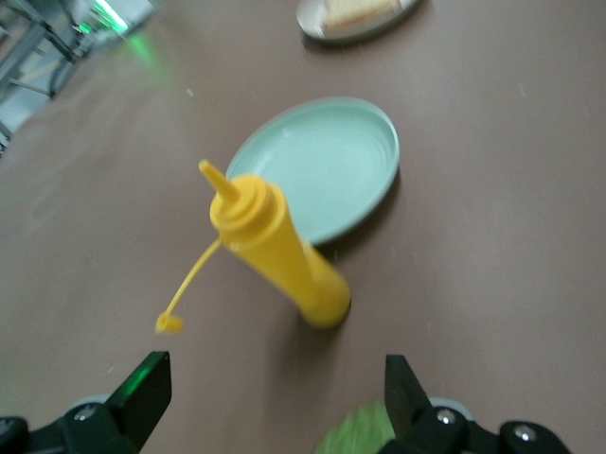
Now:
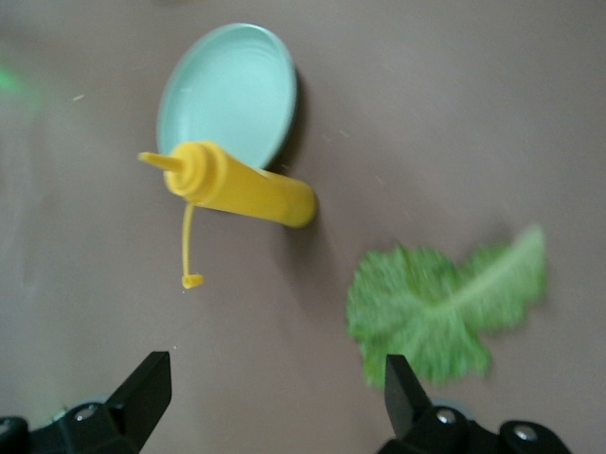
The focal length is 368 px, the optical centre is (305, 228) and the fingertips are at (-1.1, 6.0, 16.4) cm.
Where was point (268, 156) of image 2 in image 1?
[325, 235]
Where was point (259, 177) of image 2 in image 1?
[305, 252]
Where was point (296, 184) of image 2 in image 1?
[338, 281]
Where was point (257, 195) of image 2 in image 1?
[292, 268]
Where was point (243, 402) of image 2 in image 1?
out of view
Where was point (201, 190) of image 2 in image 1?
[239, 233]
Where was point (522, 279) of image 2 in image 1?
out of view
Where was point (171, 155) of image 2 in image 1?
[232, 181]
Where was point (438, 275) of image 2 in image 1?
out of view
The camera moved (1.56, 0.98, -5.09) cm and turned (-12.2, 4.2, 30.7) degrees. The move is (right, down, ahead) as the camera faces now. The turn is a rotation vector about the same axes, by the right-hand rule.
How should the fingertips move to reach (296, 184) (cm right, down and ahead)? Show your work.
In image 1: (338, 281)
Lens distortion: small
Corrected for the turn = (338, 281) rotated by (12.2, -4.2, -30.7) degrees = (314, 189)
Disparity in x = 314 - 296 = 18 px
Pixels from centre = 314 - 305 = 9 px
Depth = (focal length * move right - pixels from centre * move ahead) / disparity = (368 * 1.56 - 9 * (-5.09)) / 18 = (574.08 - (-45.81)) / 18 = 619.89 / 18 = 34.4 cm
Right of the camera = (x - centre x) * depth / focal length = (296 - 305) * 34.4 / 368 = -0.8 cm
Down from the camera = (y - centre y) * depth / focal length = (184 - 228) * 34.4 / 368 = -4.1 cm
From the fingertips = (right, down, depth) - fingertips = (-0.8, -4.1, 34.4) - (-1.1, 6.0, 16.4) = (0.3, -10.1, 18.0) cm
Between the fingers? no
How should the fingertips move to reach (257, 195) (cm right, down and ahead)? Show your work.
In image 1: (292, 268)
Lens distortion: small, but the shift is too small to rely on once the turn is undone
Depth ~ 28.2 cm
Right of the camera = (x - centre x) * depth / focal length = (257 - 305) * 28.2 / 368 = -3.7 cm
Down from the camera = (y - centre y) * depth / focal length = (195 - 228) * 28.2 / 368 = -2.5 cm
From the fingertips = (right, down, depth) - fingertips = (-3.7, -2.5, 28.2) - (-1.1, 6.0, 16.4) = (-2.6, -8.5, 11.8) cm
Between the fingers? no
